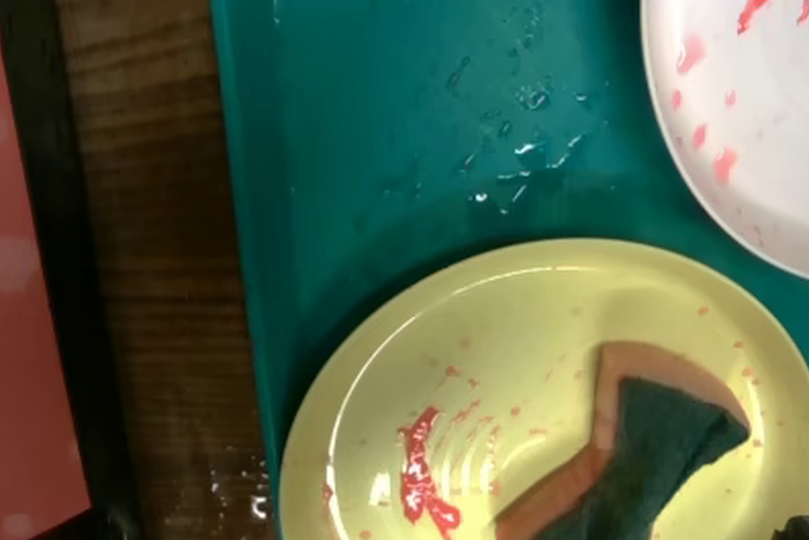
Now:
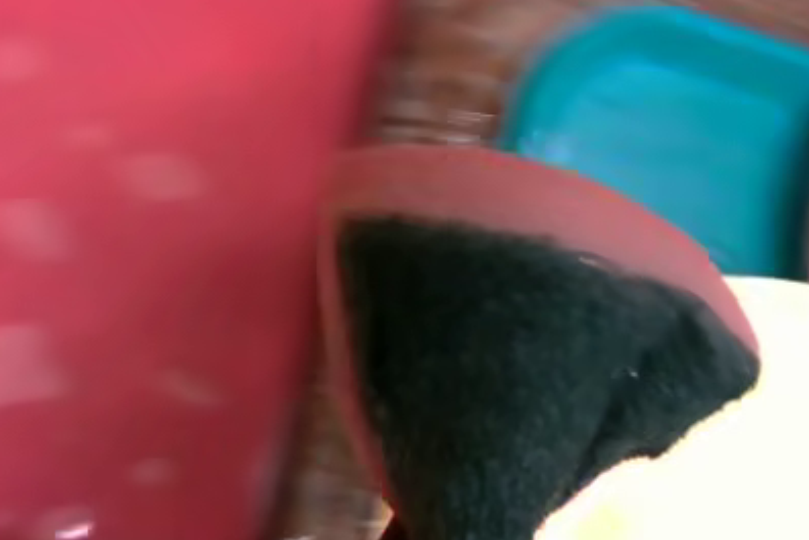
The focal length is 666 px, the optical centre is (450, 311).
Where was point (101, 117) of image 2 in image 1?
out of view
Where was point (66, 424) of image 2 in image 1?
out of view
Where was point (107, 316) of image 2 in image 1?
out of view
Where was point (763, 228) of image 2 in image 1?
[562, 45]
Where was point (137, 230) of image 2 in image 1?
out of view
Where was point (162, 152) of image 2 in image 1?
out of view
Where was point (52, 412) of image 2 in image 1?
out of view
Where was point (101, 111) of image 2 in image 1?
out of view
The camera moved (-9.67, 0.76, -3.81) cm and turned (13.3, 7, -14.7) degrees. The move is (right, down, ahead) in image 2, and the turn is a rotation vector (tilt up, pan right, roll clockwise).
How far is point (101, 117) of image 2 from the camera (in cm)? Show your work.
Same point in image 1: out of view, so can't triangulate
Estimated depth ~ 21.2 cm
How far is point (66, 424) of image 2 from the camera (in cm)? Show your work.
Same point in image 1: out of view, so can't triangulate
Estimated depth ~ 22.3 cm
